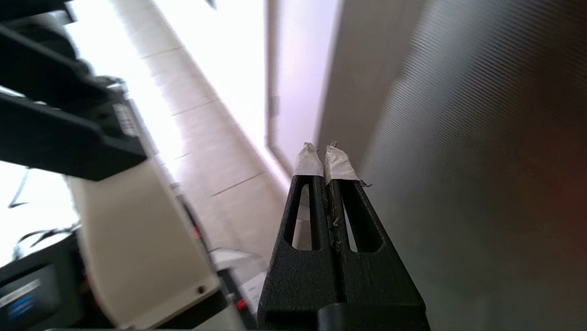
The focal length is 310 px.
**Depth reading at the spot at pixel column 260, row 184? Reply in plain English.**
The spot at pixel column 260, row 184 appears at a camera distance of 1.51 meters.

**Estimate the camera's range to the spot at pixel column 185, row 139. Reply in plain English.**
In this image, the depth of the spot at pixel column 185, row 139 is roughly 1.66 meters.

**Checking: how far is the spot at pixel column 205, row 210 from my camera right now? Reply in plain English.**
The z-distance from the camera to the spot at pixel column 205, row 210 is 1.42 meters.

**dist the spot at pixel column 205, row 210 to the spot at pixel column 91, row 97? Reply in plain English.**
The spot at pixel column 205, row 210 and the spot at pixel column 91, row 97 sit about 1.20 meters from each other.

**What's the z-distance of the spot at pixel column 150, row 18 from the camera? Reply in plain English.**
The photo places the spot at pixel column 150, row 18 at a depth of 2.34 meters.

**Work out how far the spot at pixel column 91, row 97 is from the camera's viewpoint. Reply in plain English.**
The estimated depth of the spot at pixel column 91, row 97 from the camera is 0.27 meters.

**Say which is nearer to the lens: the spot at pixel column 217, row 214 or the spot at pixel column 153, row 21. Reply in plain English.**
Checking the spot at pixel column 217, row 214 against the spot at pixel column 153, row 21, the one with less depth is the spot at pixel column 217, row 214.

